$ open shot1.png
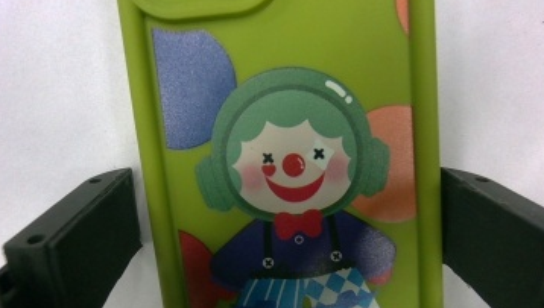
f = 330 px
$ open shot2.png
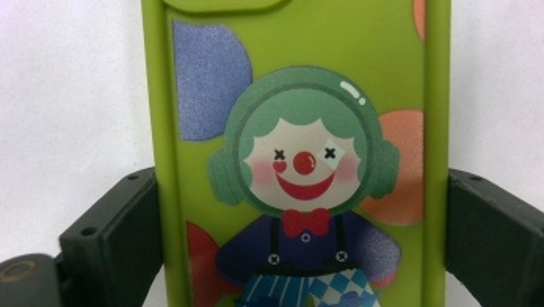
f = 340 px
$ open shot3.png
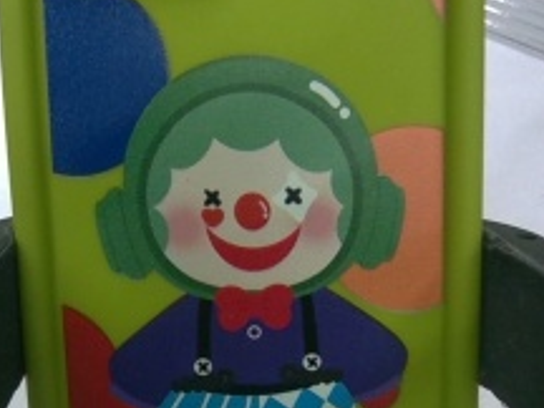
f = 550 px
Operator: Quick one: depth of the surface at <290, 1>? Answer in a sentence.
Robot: Relative to the camera, the surface at <290, 1> sits at a depth of 73 millimetres.
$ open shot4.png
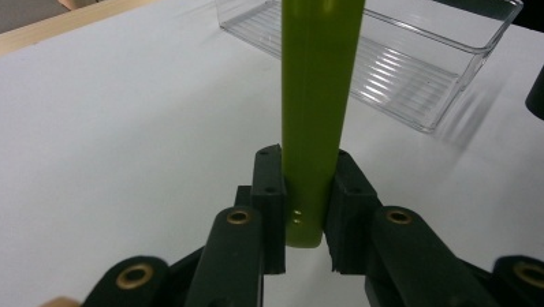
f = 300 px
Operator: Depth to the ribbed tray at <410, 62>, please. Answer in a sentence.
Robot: Measured from the camera, the ribbed tray at <410, 62> is 299 millimetres away.
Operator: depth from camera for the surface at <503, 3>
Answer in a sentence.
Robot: The surface at <503, 3> sits 232 millimetres from the camera.
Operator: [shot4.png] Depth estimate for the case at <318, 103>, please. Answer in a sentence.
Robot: From where the picture was taken, the case at <318, 103> is about 72 millimetres away.
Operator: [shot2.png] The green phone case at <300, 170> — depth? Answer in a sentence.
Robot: Measured from the camera, the green phone case at <300, 170> is 76 millimetres away.
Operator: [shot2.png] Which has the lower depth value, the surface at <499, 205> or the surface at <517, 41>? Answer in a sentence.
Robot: Between the surface at <499, 205> and the surface at <517, 41>, the one that comes first in depth is the surface at <499, 205>.
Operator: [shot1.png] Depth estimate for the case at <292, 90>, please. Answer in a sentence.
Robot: The camera's distance to the case at <292, 90> comes out to 75 millimetres.
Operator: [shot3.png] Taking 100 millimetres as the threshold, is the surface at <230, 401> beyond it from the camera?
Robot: no
